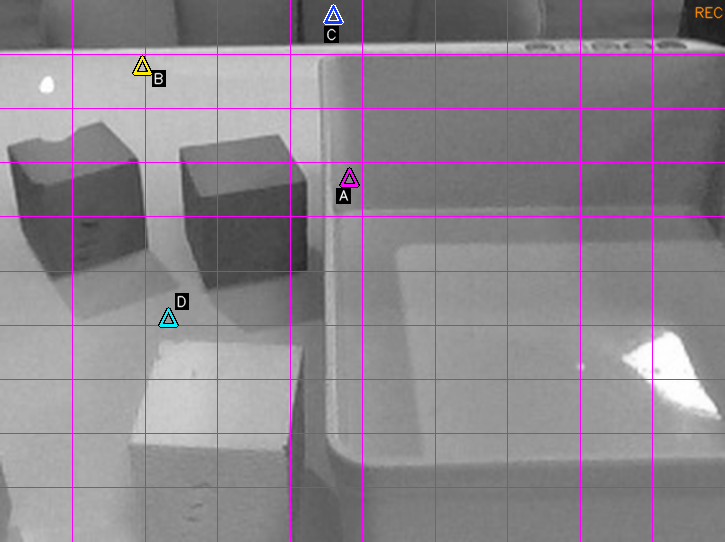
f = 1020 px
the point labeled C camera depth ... 105.8 centimeters
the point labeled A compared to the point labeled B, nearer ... The point labeled A
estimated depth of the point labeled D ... 54.8 centimeters
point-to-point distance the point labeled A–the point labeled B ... 29.1 centimeters
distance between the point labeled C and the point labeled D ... 59.4 centimeters
